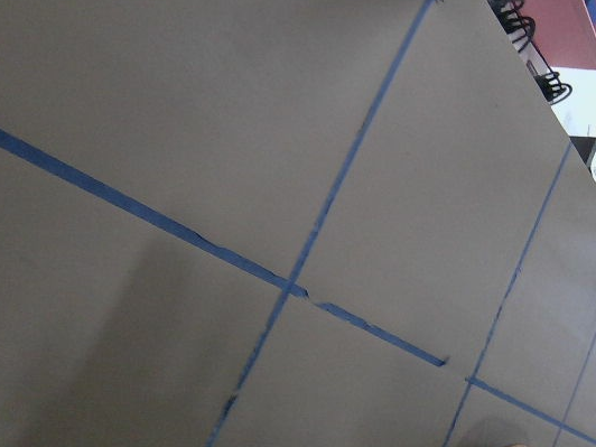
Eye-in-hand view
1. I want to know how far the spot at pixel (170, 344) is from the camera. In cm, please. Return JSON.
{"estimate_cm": 41.5}
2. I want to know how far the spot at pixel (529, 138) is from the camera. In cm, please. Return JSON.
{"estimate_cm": 71.5}
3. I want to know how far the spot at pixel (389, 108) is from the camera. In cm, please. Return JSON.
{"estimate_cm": 52.8}
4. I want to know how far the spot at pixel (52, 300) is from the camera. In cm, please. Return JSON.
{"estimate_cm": 35.2}
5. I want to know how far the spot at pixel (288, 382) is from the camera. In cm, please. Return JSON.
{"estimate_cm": 50.3}
